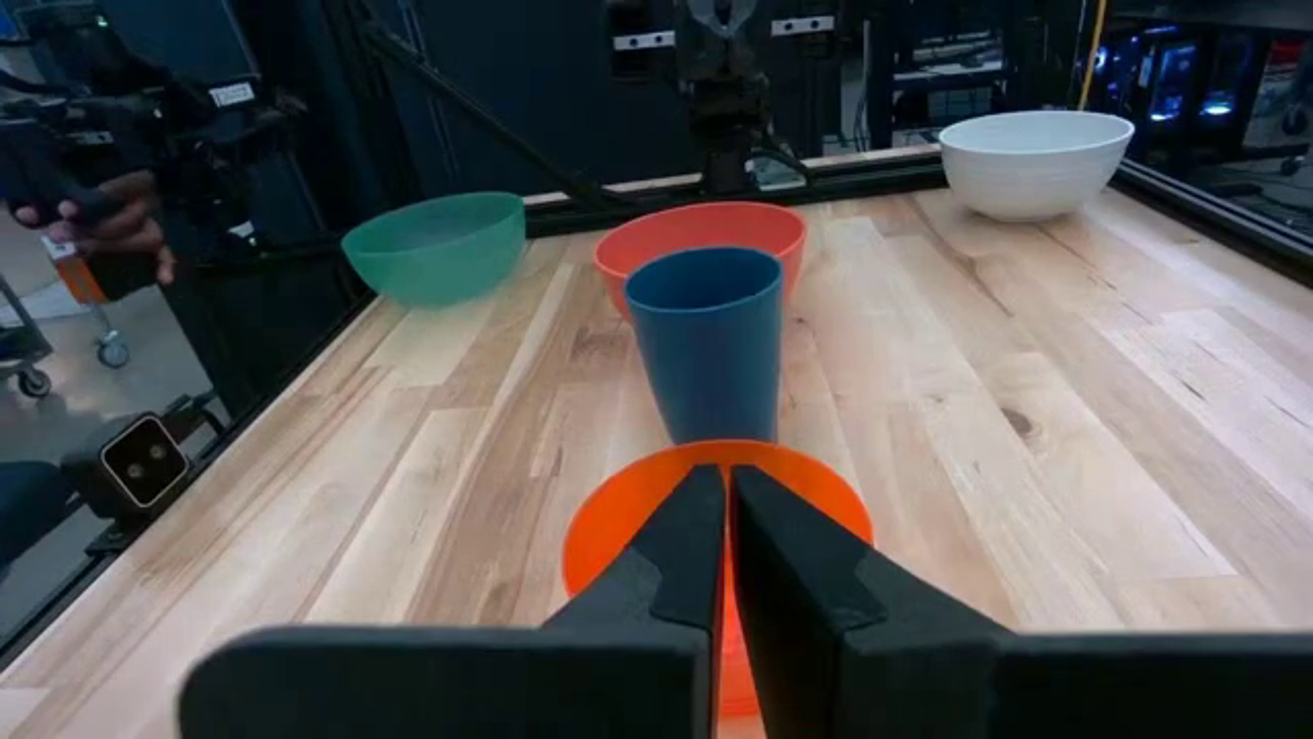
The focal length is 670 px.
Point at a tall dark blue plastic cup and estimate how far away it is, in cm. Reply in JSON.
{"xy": [723, 319], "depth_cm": 29.6}
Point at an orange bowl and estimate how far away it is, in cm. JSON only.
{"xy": [618, 510], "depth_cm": 29.0}
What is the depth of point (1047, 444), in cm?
33.7
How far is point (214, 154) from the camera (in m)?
0.722
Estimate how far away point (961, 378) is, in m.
0.399
